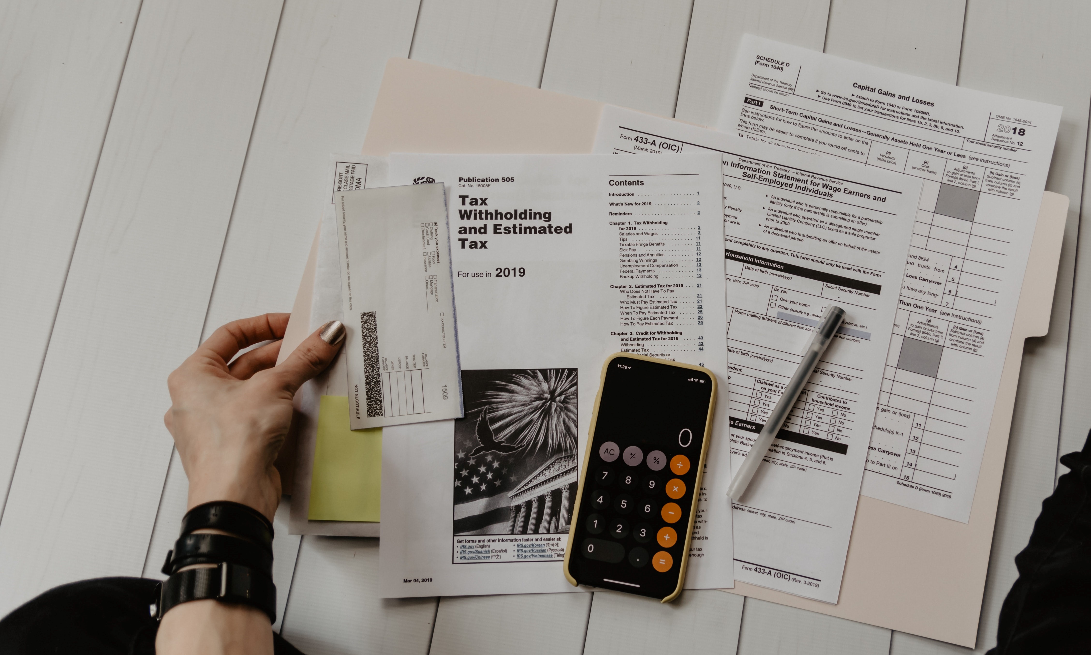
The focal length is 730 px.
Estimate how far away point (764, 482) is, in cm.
46.1
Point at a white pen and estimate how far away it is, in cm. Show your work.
Pixel: (787, 401)
Endpoints: (732, 499), (839, 307)
Span in the image = sqrt((839 - 732)^2 + (499 - 307)^2) = 220 px
True span: about 13.9 cm
Distance from the camera = focal length * true span / span in the image = 730 * 13.9 / 220 = 46.1 cm
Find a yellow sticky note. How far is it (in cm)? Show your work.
Pixel: (345, 466)
Endpoints: (340, 396), (348, 520)
Span in the image = sqrt((348 - 340)^2 + (520 - 396)^2) = 124 px
True span: about 7.7 cm
Distance from the camera = focal length * true span / span in the image = 730 * 7.7 / 124 = 45.3 cm
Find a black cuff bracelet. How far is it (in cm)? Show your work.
Pixel: (218, 588)
Endpoints: (156, 588), (275, 588)
Span in the image = 275 - 156 = 119 px
True span: about 6.4 cm
Distance from the camera = focal length * true span / span in the image = 730 * 6.4 / 119 = 39.3 cm
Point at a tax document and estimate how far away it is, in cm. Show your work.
Pixel: (774, 324)
Endpoints: (778, 150), (821, 599)
Span in the image = sqrt((821 - 778)^2 + (599 - 150)^2) = 451 px
True span: about 29.3 cm
Distance from the camera = focal length * true span / span in the image = 730 * 29.3 / 451 = 47.4 cm
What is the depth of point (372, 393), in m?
0.455
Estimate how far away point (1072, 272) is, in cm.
48.6
